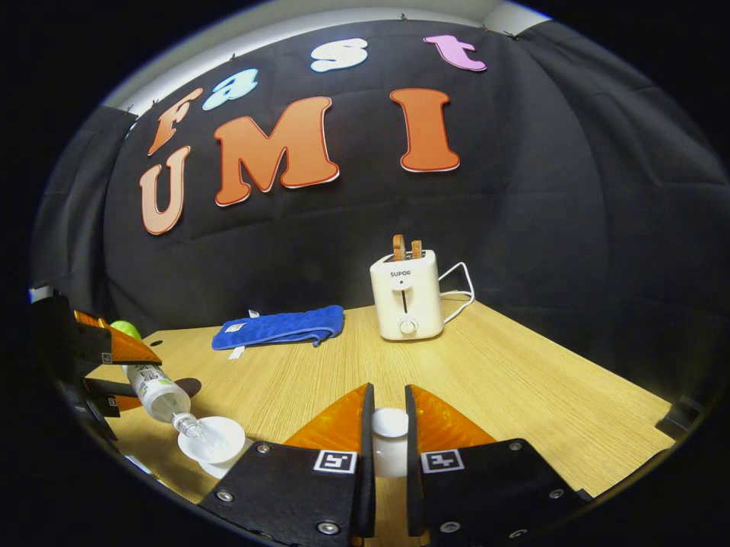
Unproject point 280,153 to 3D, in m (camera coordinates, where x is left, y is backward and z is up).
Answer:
(0.242, -0.573, 0.379)

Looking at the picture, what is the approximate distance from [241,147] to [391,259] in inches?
22.87

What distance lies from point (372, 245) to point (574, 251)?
54.2cm

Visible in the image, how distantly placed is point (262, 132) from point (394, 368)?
2.463ft

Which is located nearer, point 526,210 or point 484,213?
point 526,210

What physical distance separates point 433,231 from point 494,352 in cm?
42.0

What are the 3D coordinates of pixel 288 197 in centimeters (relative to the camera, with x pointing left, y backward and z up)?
(21.0, -61.3, 23.3)

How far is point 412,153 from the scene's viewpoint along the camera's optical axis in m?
0.574

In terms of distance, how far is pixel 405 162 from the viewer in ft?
1.914

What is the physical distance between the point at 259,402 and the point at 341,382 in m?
0.135

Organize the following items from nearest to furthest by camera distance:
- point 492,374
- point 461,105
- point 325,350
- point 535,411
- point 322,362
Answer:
point 535,411 < point 492,374 < point 322,362 < point 325,350 < point 461,105

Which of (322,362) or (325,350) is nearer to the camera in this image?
(322,362)

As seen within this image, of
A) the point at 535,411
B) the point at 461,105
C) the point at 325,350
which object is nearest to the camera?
the point at 535,411

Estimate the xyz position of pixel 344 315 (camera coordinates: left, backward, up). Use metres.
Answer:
(0.057, -0.661, -0.132)

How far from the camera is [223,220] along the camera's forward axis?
623 millimetres

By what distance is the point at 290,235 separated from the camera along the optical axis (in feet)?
2.106

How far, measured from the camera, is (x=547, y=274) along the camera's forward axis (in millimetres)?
513

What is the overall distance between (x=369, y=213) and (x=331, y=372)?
454mm

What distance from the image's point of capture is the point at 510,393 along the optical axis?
0.219 metres

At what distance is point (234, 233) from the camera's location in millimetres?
636

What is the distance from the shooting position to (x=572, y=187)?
40.6 cm

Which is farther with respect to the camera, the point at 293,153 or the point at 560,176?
the point at 293,153

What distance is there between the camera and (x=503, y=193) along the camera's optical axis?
1.898 ft
